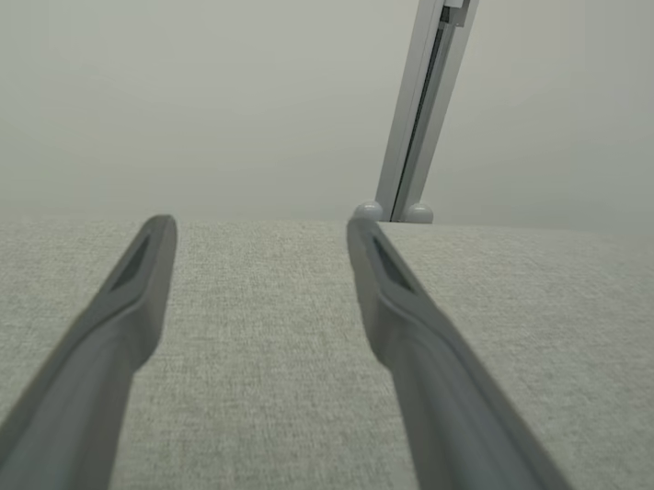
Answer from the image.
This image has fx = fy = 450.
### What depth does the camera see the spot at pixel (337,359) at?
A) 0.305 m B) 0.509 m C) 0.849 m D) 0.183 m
D

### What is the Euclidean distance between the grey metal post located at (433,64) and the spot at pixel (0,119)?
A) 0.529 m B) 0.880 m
A

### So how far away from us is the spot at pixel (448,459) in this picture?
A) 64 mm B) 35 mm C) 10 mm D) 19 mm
A

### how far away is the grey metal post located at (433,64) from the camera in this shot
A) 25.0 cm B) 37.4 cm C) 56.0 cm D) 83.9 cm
C

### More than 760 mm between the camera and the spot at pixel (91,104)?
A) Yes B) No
B

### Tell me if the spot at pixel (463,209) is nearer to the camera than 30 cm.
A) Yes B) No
B

